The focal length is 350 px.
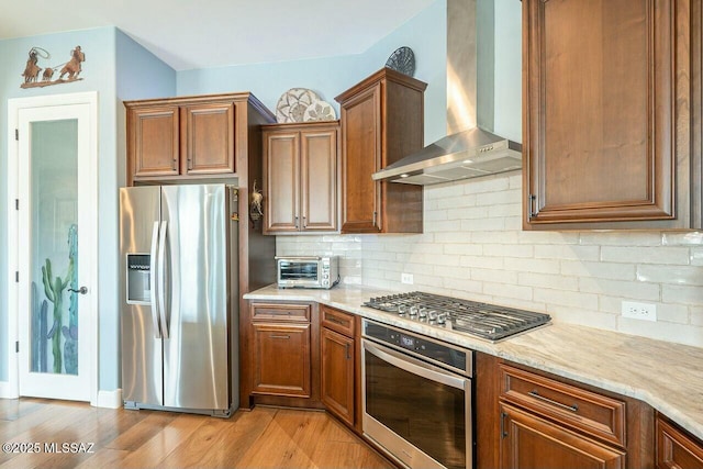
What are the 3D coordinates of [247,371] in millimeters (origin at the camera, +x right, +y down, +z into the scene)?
(-841, 1113, 2834)

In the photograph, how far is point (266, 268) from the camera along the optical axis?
3270 mm

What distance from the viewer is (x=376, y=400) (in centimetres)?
216

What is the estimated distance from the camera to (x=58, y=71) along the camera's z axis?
3.03 m

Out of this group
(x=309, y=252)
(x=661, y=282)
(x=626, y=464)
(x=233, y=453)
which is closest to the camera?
(x=626, y=464)

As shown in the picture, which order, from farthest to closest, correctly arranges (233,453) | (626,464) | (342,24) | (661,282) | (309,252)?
(309,252) → (342,24) → (233,453) → (661,282) → (626,464)

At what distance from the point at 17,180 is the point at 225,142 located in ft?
6.24

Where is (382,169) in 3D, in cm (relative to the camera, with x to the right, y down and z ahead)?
(22, -45, 243)

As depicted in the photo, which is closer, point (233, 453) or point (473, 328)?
point (473, 328)

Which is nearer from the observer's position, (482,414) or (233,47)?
(482,414)

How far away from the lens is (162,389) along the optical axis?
2.75 metres

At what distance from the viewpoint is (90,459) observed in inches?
85.9

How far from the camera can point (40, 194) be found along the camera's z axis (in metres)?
3.07

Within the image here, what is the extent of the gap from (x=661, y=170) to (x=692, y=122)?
18 cm

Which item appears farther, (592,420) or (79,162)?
(79,162)

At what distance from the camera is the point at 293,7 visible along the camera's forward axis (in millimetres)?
2672

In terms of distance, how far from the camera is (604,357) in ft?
4.48

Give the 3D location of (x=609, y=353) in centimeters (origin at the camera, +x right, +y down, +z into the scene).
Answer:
(104, 48, 142)

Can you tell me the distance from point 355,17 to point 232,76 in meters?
1.52

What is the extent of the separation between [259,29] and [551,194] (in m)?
2.68

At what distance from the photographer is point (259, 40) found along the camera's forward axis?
313cm

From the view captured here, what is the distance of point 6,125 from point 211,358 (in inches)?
110

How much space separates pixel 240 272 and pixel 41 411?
193 centimetres
